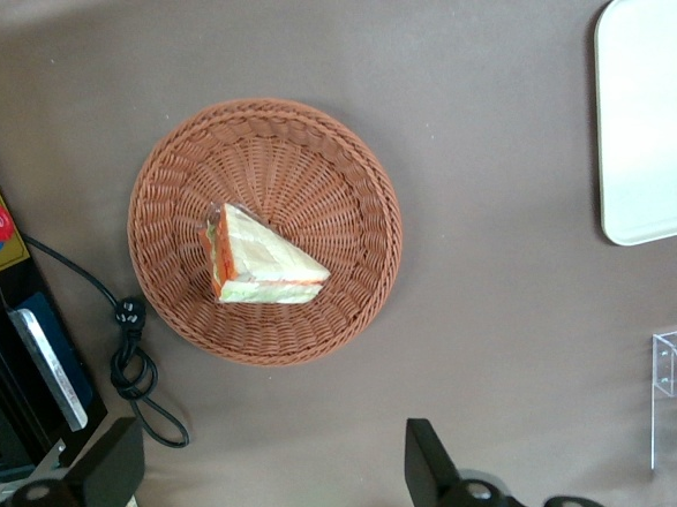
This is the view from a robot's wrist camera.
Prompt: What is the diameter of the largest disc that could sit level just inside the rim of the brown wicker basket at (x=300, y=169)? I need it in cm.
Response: 27.3 centimetres.

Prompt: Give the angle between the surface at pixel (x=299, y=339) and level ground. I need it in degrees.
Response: 54 degrees.

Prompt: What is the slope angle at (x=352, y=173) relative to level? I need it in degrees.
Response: 61 degrees.

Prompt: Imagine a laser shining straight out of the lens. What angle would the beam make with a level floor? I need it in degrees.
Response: 74 degrees.

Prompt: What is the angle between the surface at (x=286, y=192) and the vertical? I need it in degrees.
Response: 86 degrees.

